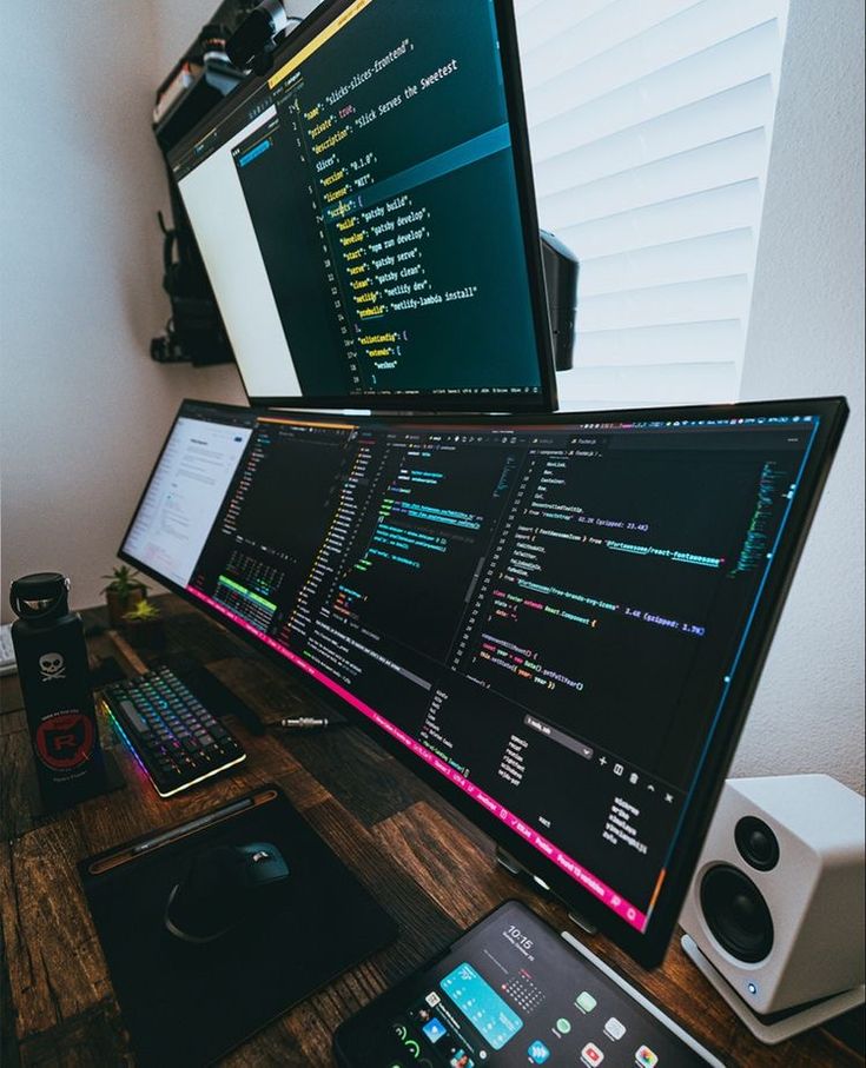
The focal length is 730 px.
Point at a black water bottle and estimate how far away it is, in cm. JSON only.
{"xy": [57, 689], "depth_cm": 79.6}
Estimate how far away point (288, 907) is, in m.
0.681
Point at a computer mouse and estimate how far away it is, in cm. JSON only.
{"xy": [225, 890], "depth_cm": 64.9}
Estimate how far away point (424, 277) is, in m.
0.918
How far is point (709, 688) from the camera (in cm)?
52.2
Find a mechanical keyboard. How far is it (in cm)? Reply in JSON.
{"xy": [170, 730], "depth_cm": 94.1}
